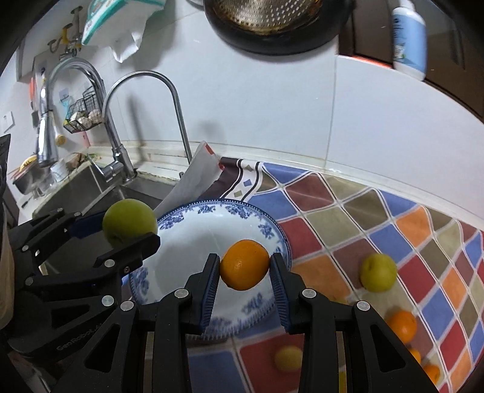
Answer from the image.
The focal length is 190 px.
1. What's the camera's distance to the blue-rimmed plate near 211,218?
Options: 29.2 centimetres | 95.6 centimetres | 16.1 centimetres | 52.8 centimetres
29.2 centimetres
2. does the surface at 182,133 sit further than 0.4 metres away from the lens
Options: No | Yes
No
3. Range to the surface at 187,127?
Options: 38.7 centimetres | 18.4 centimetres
38.7 centimetres
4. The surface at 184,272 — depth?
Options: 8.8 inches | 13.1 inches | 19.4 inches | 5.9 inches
8.8 inches
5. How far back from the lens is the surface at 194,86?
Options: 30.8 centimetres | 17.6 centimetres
30.8 centimetres
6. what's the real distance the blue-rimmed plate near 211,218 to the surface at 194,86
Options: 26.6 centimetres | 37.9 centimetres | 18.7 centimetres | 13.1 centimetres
26.6 centimetres
